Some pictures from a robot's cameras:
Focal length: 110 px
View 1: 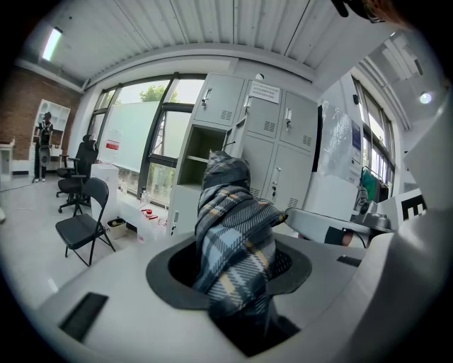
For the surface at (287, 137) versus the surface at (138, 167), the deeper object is the surface at (138, 167).
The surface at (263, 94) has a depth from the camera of 62.8 centimeters.
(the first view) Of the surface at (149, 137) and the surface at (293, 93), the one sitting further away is the surface at (149, 137).
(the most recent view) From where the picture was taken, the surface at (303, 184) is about 68.0 centimeters away.
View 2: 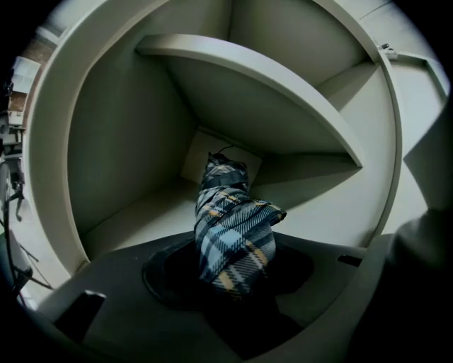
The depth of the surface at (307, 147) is 15.3 centimeters.
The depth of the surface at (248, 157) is 40.9 centimeters.
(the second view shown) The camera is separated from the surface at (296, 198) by 19.6 centimeters.
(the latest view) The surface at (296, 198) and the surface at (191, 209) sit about 23.4 centimeters from each other.
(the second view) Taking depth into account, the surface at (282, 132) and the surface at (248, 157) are 26.1 centimeters apart.
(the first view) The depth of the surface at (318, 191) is 61.8 centimeters.
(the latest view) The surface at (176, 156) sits 28.6 centimeters from the camera.
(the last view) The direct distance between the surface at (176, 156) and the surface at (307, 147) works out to 31.3 centimeters.
